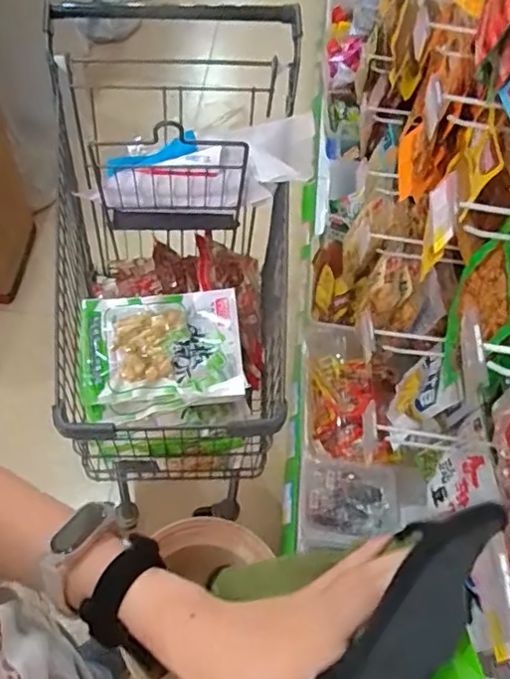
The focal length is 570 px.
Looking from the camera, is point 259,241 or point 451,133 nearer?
point 451,133

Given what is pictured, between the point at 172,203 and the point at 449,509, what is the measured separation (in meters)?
0.685

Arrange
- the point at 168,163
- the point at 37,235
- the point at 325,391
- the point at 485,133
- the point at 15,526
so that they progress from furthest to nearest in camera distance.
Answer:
the point at 37,235 > the point at 325,391 > the point at 168,163 > the point at 485,133 > the point at 15,526

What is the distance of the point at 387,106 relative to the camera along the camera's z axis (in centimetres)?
135.6

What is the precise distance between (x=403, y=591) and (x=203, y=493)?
1.019 meters

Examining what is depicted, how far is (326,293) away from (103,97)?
67.4cm

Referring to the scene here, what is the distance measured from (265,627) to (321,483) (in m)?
0.871

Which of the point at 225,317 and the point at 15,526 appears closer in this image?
the point at 15,526

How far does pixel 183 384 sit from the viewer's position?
34.49 inches

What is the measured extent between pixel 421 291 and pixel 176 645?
0.901 m

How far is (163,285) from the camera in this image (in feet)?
3.385

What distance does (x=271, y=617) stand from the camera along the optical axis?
1.066 ft

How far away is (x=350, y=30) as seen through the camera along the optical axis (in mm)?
2024

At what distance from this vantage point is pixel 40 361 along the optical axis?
1.528 m

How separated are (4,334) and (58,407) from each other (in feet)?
3.184

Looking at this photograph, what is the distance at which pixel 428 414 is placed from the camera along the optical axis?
102.1cm

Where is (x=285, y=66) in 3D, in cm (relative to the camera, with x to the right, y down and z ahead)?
(5.1, -47.7, 98.1)

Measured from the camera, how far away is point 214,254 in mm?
1060

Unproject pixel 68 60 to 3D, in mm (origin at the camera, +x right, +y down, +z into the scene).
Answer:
(-326, -485, 952)

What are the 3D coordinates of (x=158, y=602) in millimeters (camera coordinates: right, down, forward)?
(-58, 154, 336)

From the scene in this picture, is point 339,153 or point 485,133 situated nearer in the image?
point 485,133

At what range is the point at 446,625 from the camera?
0.263m

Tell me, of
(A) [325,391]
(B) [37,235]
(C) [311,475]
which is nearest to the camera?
(C) [311,475]
